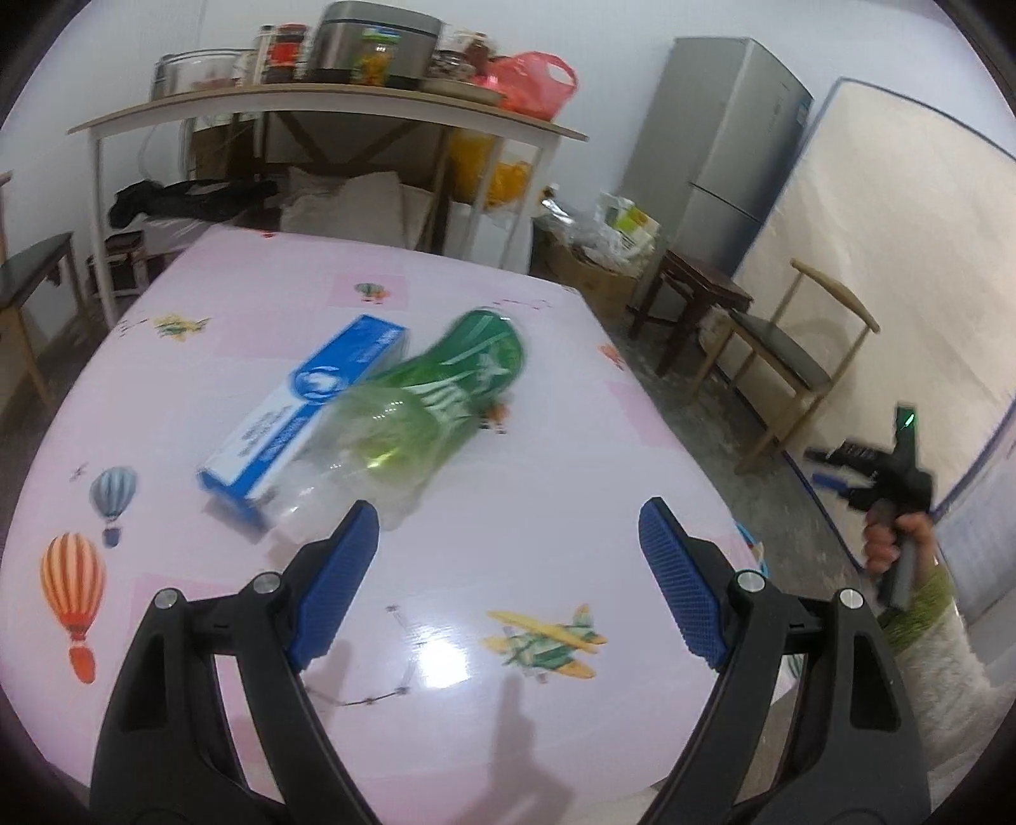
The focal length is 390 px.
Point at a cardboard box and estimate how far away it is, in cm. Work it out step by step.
Pixel: (604, 290)
Opposite edges: (549, 268), (627, 302)
Apparent size = √((627 - 549)² + (302 - 268)²) = 85 px
Actual size ≈ 35.6 cm
Depth = focal length × actual size / apparent size = 390 × 35.6 / 85 = 163.3 cm
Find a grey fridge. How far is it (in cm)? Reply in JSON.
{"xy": [714, 153], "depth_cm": 130.3}
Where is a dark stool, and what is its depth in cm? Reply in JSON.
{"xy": [700, 282], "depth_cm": 127.2}
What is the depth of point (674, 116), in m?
1.46
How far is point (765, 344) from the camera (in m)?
1.02
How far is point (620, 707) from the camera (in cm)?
16.1
